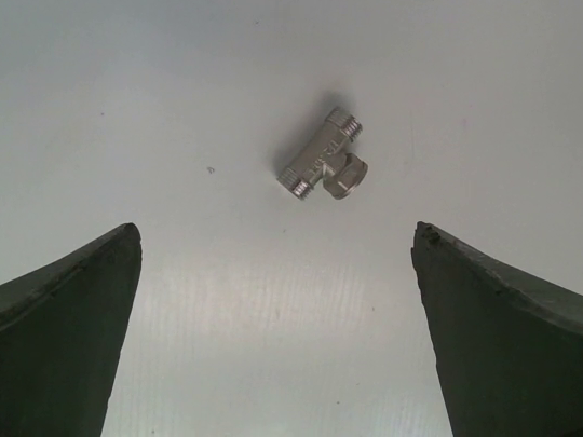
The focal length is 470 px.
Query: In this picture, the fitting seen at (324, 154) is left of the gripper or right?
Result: right
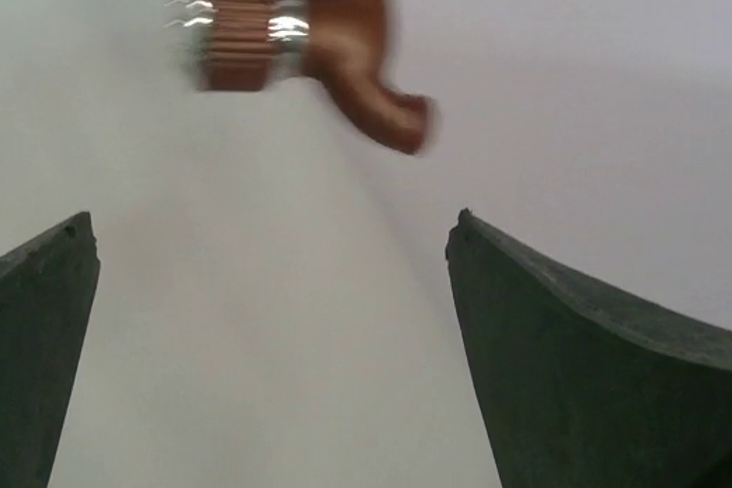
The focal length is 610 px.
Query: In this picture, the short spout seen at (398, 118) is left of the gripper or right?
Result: right
